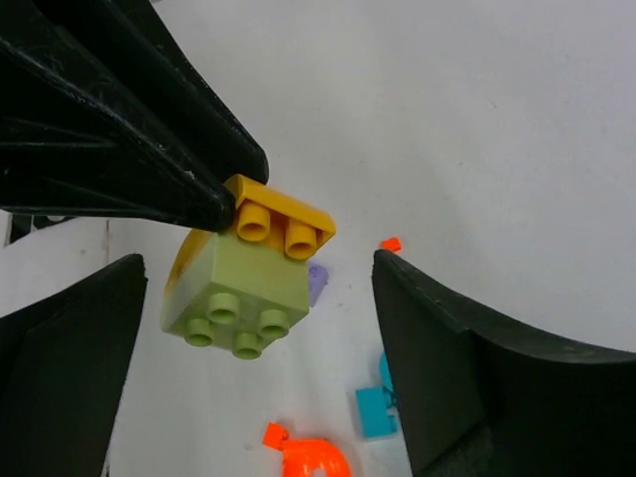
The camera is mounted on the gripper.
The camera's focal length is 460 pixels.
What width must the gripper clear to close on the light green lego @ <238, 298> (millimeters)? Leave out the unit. 38
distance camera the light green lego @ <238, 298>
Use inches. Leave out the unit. 4.9
